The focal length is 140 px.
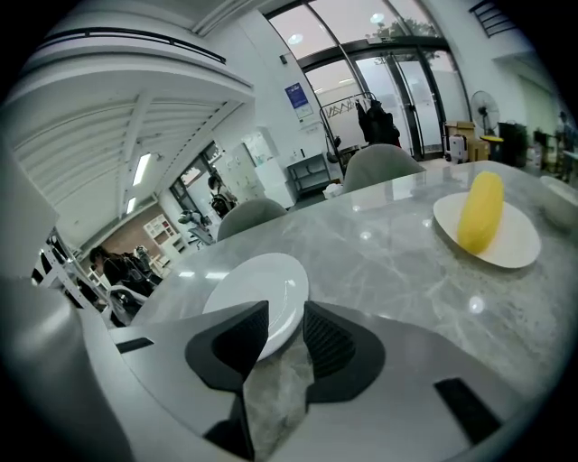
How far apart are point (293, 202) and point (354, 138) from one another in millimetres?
1800

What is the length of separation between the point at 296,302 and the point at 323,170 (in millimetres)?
2848

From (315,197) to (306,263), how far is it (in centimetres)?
268.2

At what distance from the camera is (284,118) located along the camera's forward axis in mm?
2222

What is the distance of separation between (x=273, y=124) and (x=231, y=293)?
3.183 metres

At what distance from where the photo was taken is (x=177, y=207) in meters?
4.339

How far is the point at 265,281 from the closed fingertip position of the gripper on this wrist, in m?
0.083

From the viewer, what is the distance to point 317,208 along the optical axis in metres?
0.307

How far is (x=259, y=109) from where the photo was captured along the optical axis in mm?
2201

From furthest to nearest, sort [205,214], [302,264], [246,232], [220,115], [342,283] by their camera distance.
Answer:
[205,214] > [220,115] > [246,232] > [302,264] > [342,283]

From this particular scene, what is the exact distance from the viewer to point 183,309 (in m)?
0.206

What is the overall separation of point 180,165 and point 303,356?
532.0 centimetres

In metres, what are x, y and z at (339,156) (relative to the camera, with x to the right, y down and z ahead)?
(1.044, -1.531, 2.350)

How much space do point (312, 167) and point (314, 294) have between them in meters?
2.854

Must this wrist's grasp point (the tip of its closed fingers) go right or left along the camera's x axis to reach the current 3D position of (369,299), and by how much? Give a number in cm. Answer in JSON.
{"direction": "right", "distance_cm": 8.4}

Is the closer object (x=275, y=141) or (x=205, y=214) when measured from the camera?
(x=275, y=141)

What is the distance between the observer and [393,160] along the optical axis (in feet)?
1.484

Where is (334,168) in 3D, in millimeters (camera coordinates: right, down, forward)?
(979, -1334, 2485)

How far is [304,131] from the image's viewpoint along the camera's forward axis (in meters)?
2.273

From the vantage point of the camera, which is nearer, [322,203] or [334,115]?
[322,203]

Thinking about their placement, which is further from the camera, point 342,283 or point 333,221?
point 333,221

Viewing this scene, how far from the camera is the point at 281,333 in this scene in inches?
4.45

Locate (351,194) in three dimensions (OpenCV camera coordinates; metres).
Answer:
(0.155, -0.095, 0.294)

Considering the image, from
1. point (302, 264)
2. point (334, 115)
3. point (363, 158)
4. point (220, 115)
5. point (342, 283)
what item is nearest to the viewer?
point (342, 283)

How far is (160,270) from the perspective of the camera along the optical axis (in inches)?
144.63

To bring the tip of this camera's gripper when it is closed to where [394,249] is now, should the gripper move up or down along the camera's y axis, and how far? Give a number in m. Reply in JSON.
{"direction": "up", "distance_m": 0.036}

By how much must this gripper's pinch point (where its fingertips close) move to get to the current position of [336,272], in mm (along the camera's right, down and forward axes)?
(65, -9, 41)
